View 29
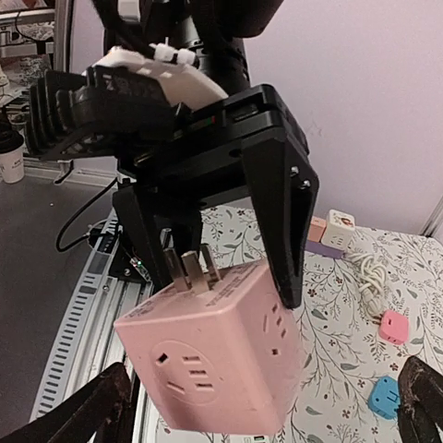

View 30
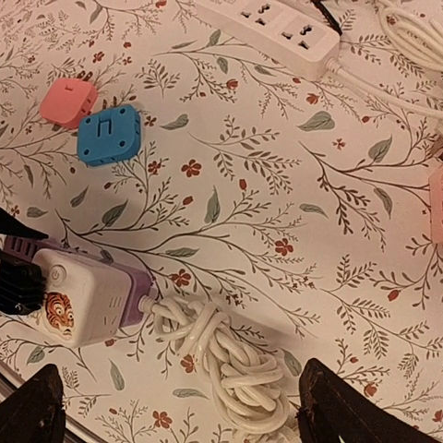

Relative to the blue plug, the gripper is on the right.
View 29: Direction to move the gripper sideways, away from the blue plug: left.
